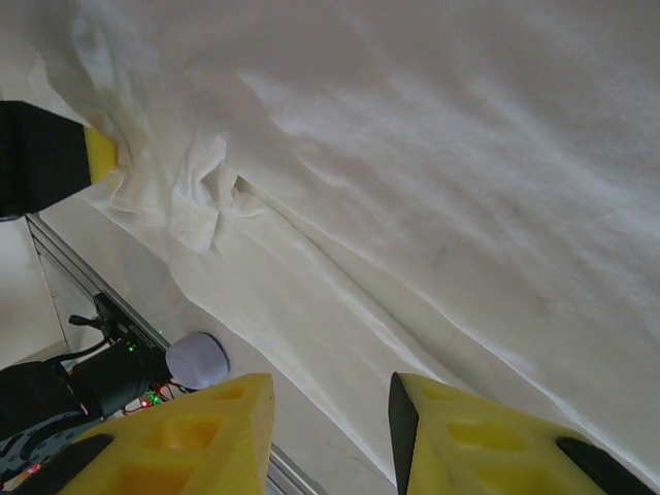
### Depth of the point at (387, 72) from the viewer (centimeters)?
About 14.3cm.

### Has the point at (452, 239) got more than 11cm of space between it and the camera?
Yes.

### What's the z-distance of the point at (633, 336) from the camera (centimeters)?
About 12.3cm.

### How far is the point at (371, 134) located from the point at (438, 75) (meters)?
About 0.034m.

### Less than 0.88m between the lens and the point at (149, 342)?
Yes.

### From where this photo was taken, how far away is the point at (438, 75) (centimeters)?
About 13.1cm.

